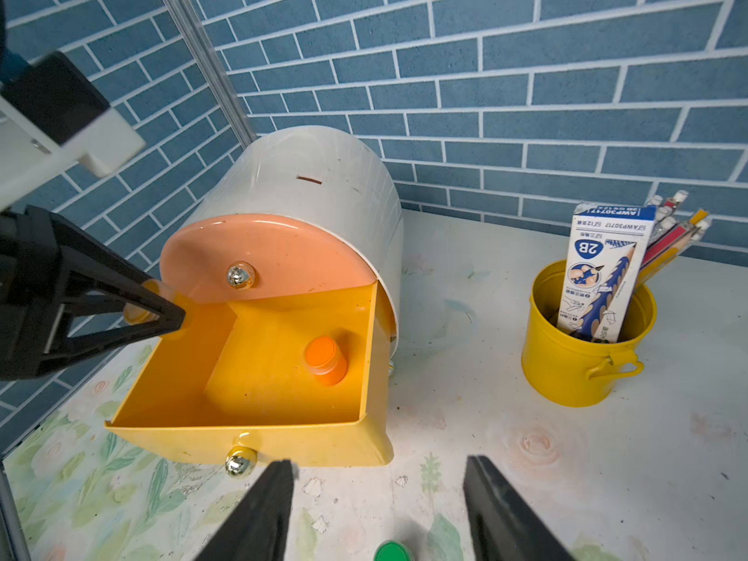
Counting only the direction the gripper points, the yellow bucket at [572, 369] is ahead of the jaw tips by 0.169 m.
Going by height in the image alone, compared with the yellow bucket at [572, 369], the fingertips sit lower.
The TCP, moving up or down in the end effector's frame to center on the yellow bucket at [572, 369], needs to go 0.102 m down.
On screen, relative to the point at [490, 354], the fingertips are lower.
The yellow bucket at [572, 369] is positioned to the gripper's right.
